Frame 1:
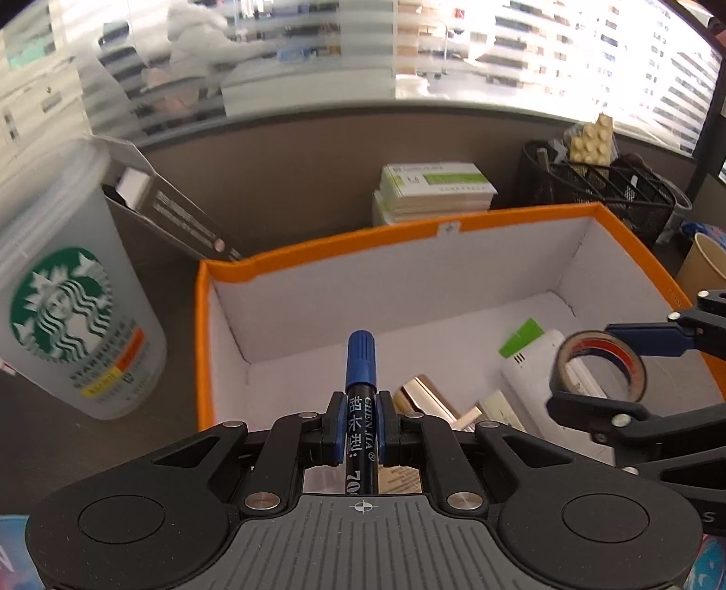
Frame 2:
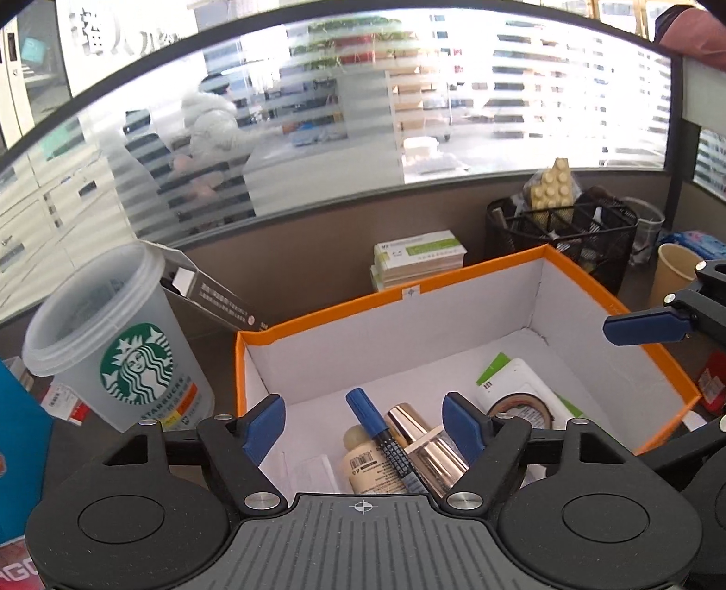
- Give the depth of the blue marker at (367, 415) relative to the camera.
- 24 cm
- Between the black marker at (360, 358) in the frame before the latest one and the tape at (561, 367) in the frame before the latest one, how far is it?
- 10 cm
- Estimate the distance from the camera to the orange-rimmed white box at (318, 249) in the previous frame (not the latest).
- 18 cm
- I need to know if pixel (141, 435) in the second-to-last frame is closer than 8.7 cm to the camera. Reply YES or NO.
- NO
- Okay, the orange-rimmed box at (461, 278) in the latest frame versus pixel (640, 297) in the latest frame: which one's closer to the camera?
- The orange-rimmed box at (461, 278) in the latest frame
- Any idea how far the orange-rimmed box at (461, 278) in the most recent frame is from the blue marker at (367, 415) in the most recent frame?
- 14 cm
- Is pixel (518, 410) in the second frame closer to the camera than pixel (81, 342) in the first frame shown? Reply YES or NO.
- NO
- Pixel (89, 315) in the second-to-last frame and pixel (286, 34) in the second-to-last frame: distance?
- 24 cm
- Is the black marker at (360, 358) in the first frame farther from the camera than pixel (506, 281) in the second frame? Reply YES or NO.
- NO
